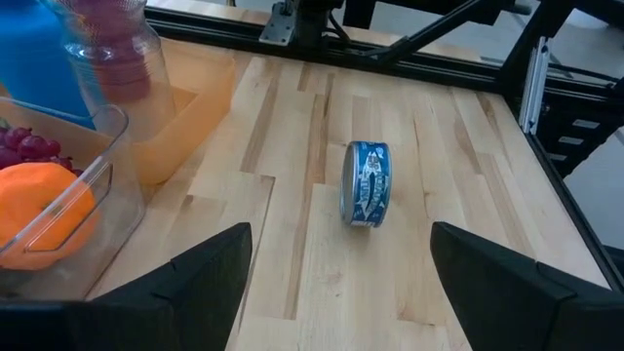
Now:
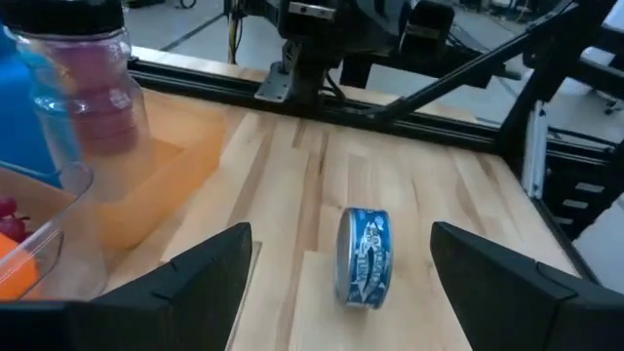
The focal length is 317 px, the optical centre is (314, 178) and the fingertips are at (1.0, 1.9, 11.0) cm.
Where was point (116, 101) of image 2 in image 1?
[138, 48]
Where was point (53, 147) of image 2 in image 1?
[85, 92]
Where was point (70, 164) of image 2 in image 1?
[104, 107]
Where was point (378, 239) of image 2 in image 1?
[379, 165]
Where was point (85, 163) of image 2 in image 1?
[117, 106]
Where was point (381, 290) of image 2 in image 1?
[381, 208]
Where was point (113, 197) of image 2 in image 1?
[142, 138]
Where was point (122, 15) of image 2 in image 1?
out of view
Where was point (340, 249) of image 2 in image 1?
[345, 178]
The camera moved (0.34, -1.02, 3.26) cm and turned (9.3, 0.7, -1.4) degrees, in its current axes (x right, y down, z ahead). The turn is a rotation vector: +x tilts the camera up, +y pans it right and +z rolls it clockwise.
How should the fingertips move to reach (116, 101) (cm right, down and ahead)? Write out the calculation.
Match in image 1: (138, 48)
Lens distortion: small
With the camera's turn undone = (138, 48) rotated by (-9.3, -0.7, 1.4) degrees = (145, 100)
Disparity in x = 145 - 116 = 29 px
Pixels from centre = 145 - 314 = -169 px
Depth = (focal length × move right - pixels from centre × move ahead) / disparity = (317 × 0.34 - (-169) × 3.26) / 29 = (107.78 - (-550.94)) / 29 = 658.72 / 29 = 22.7 cm
Right of the camera ≈ -14.4 cm
Down from the camera ≈ -5.6 cm
Offset = (right, down, depth) - fingertips = (-14.4, -5.6, 22.7) - (1.0, 1.9, 11.0) = (-15.4, -7.5, 11.7) cm
Between the fingers? no
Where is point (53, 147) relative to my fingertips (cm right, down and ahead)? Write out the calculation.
Match in image 1: (85, 92)
Lens distortion: small
With the camera's turn undone = (85, 92) rotated by (-9.3, -0.7, 1.4) degrees = (88, 139)
Disparity in x = 88 - 53 = 35 px
Pixels from centre = 88 - 314 = -226 px
Depth = (focal length × move right - pixels from centre × move ahead) / disparity = (317 × 0.34 - (-226) × 3.26) / 35 = (107.78 - (-736.76)) / 35 = 844.54 / 35 = 24.1 cm
Right of the camera ≈ -20.2 cm
Down from the camera ≈ -2.4 cm
Offset = (right, down, depth) - fingertips = (-20.2, -2.4, 24.1) - (1.0, 1.9, 11.0) = (-21.2, -4.3, 13.1) cm
Between the fingers? no
